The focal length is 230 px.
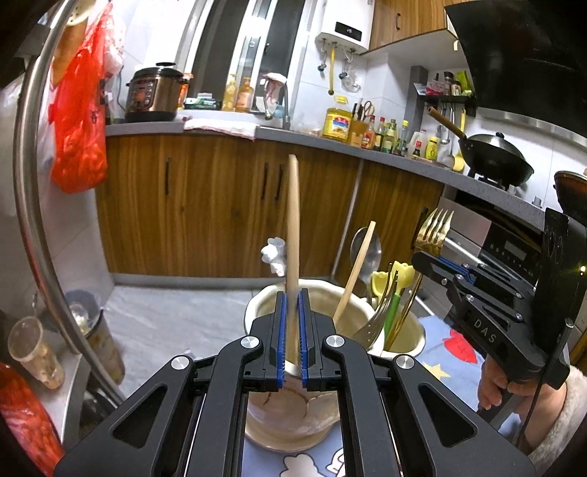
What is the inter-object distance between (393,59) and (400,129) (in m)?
0.518

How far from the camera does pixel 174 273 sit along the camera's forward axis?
0.978 meters

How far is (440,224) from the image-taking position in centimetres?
17.4

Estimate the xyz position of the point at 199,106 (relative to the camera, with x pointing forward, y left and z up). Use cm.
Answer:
(112.9, 58.7, 84.1)

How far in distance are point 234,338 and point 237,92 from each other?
55.25 inches

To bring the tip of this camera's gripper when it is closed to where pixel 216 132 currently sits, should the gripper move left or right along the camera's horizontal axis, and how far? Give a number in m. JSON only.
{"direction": "left", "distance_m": 0.291}

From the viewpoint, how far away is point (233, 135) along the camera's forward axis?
0.760m

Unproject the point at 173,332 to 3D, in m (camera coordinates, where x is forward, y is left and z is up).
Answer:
(0.798, 0.504, -0.375)

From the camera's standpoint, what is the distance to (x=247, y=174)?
34.31 inches

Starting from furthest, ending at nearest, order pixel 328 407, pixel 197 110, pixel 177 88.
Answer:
pixel 197 110 > pixel 177 88 > pixel 328 407

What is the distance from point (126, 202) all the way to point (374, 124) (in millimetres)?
1368

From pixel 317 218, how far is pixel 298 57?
119.8cm

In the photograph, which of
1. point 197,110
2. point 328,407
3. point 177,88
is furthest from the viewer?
point 197,110

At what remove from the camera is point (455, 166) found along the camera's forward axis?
0.967 meters

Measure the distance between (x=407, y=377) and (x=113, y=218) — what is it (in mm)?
1098

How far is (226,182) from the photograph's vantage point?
0.861m

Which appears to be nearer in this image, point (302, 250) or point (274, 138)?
point (274, 138)

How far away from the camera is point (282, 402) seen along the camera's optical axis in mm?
105

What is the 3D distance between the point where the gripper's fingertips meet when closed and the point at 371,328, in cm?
5.1

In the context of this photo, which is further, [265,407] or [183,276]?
[183,276]

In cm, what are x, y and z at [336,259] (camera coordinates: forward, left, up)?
(120.3, -22.6, -8.8)

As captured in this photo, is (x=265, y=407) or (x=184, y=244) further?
(x=184, y=244)

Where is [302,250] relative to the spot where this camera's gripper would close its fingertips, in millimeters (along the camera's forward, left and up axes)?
(986, -39, -4)

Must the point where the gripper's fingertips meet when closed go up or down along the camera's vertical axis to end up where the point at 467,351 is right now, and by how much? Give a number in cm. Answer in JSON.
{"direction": "down", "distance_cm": 16.4}

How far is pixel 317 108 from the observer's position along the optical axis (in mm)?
1284

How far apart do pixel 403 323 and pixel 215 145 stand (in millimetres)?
847

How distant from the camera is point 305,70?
1.176 m
